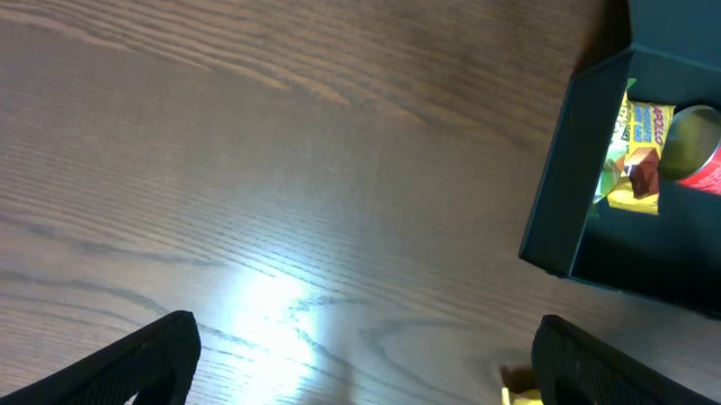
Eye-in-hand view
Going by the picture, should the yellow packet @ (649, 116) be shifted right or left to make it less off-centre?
Left

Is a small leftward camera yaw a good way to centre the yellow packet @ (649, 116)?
No

